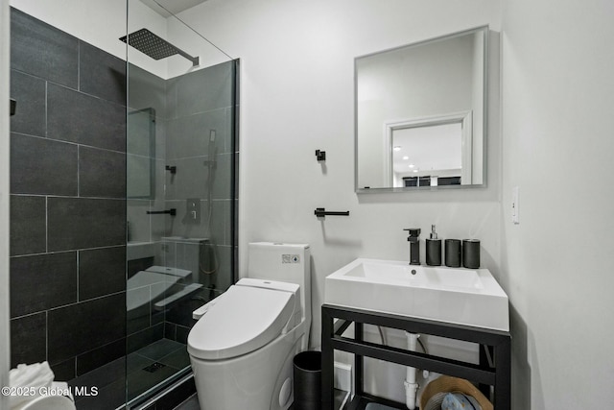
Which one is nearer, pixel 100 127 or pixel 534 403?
pixel 534 403

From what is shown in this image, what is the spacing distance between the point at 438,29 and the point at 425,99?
352mm

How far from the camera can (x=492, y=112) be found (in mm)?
1311

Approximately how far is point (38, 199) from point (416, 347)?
221 centimetres

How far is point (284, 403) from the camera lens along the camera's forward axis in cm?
143

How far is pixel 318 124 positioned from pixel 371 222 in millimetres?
668

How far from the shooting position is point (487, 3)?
132cm

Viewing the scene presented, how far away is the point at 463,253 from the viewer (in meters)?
1.29

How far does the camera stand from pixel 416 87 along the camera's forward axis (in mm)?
1452

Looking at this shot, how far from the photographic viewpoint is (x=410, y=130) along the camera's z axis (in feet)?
4.83

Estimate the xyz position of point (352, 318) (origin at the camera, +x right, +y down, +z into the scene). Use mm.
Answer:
(176, 438, 1094)

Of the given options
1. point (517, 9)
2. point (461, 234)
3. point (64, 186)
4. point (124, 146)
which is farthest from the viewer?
point (124, 146)

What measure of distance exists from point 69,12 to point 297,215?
189cm

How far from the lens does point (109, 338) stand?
194 centimetres

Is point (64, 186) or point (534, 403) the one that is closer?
point (534, 403)

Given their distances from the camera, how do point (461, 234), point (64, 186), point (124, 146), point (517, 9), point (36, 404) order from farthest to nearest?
point (124, 146)
point (64, 186)
point (461, 234)
point (517, 9)
point (36, 404)

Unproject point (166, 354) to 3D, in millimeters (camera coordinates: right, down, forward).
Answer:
(-806, 858, 1621)

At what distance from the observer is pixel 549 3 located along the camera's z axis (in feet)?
2.38

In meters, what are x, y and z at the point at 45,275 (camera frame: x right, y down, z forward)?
(-1.51, 0.40, 1.63)

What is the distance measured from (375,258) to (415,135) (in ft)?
2.23

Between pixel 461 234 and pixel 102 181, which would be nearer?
pixel 461 234

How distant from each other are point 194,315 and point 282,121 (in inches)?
49.9

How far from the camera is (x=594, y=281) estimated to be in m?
0.51
